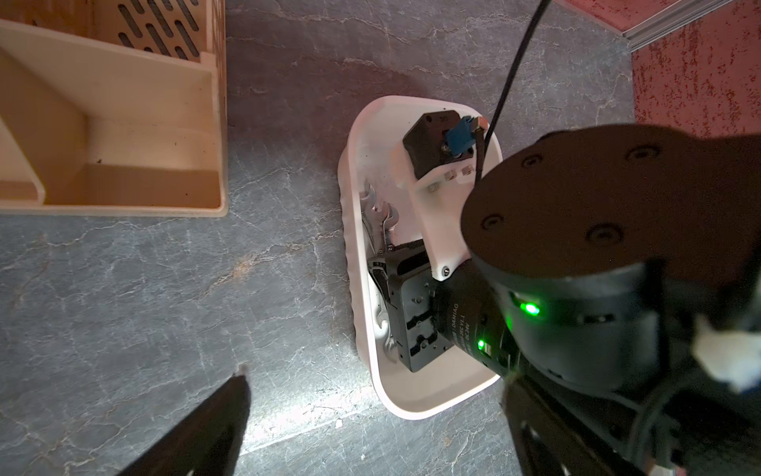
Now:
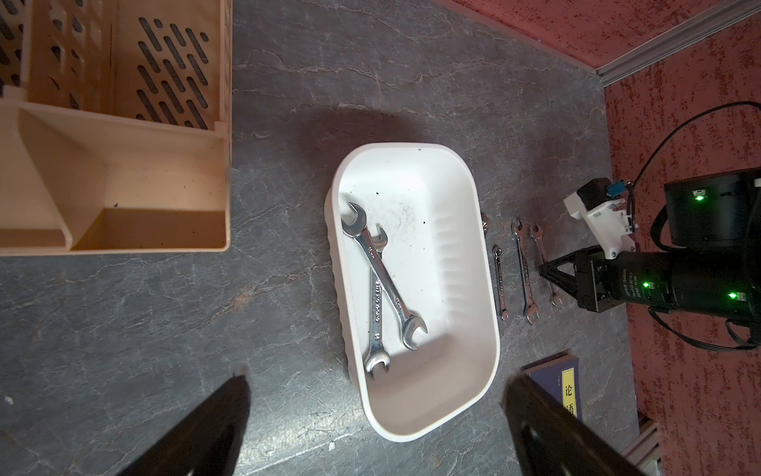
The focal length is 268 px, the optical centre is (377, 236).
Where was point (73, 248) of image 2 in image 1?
[47, 202]
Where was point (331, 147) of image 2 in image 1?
[336, 106]
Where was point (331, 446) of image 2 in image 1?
[338, 424]
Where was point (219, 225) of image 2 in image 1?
[214, 183]
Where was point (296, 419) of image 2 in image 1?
[301, 396]
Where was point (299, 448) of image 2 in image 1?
[305, 425]
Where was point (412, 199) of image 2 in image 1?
hidden
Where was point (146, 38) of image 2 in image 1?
out of view
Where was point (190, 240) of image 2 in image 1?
[183, 203]
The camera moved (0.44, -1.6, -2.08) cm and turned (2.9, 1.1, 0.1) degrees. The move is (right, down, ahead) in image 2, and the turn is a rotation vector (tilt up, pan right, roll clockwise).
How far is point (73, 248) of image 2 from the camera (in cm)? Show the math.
In image 1: (47, 202)
Lens distortion: small
With the camera's turn undone = (47, 202) rotated by (-2.9, -1.1, -0.1) degrees = (35, 216)
Shift in x = 35 - 73 = -38 px
Pixels from centre = 35 - 377 = -342 px
Depth = (focal length * move right - pixels from centre * move ahead) / shift = (268 * 0.44 - (-342) * (-2.08)) / (-38) = (117.92 - 711.36) / (-38) = -593.44 / (-38) = 15.6 cm
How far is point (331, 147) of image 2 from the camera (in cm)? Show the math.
In image 1: (336, 106)
Lens distortion: small, but non-square pixels can throw off triangulation
Depth ≈ 28.8 cm
